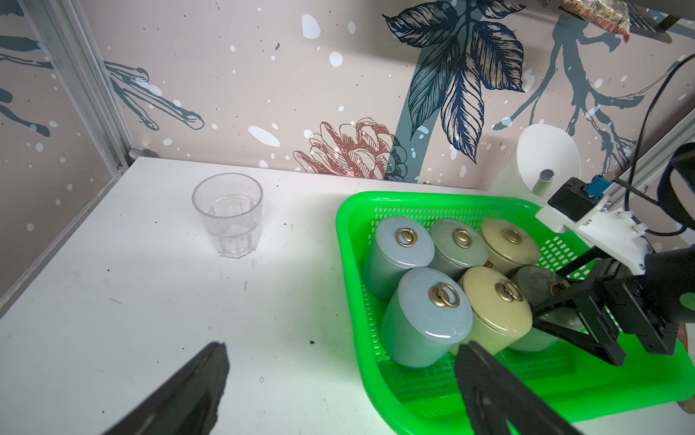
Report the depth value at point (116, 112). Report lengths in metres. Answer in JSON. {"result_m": 0.441}
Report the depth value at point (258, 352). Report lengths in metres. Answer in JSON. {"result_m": 0.277}
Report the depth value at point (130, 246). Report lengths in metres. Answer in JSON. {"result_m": 0.338}
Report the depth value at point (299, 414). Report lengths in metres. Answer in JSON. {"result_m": 0.246}
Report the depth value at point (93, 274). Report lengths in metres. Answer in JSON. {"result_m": 0.304}
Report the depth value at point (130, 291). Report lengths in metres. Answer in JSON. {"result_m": 0.298}
